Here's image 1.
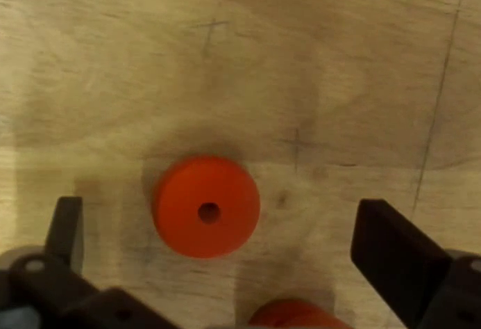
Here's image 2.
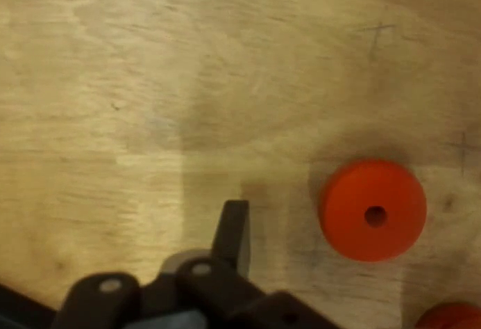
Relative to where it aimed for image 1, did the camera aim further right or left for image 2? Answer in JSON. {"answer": "left"}
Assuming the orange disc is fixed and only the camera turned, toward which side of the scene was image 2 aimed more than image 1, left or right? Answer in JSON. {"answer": "left"}
